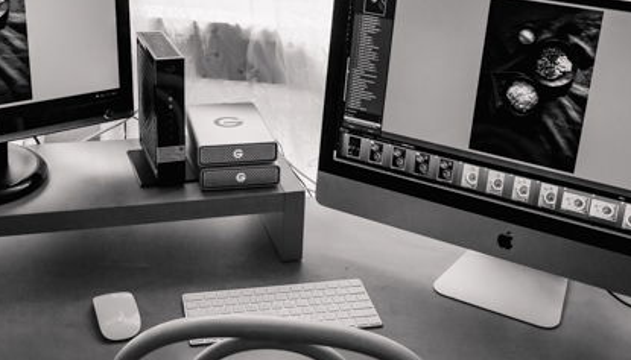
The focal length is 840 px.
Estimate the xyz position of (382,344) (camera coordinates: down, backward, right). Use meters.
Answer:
(0.16, -0.85, 0.07)

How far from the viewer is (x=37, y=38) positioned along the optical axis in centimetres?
133

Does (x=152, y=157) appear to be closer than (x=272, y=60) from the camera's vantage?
Yes

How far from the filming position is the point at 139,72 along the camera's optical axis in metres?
1.50

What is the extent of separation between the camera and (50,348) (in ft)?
3.87

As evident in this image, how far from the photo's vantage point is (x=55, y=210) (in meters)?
1.32

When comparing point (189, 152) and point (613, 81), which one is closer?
point (613, 81)

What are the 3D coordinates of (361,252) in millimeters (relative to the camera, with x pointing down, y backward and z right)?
(128, -1483, 80)

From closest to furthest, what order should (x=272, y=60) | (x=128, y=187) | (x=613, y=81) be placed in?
(x=613, y=81) < (x=128, y=187) < (x=272, y=60)

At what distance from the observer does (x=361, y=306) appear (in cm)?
131

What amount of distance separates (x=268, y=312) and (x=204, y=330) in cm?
44

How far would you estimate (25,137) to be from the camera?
1384 mm

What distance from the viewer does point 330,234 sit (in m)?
1.54

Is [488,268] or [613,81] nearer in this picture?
[613,81]

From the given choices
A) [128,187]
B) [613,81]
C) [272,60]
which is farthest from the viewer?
[272,60]

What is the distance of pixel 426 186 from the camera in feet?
4.39

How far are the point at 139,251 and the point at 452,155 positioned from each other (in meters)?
0.56

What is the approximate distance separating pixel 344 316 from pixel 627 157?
1.54ft

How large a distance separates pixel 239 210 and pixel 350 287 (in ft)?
0.73

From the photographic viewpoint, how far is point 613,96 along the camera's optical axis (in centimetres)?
118

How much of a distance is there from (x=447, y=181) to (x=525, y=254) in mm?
161

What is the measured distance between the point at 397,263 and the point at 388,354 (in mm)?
616

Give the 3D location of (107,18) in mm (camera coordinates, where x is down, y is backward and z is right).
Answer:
(-272, -1389, -352)
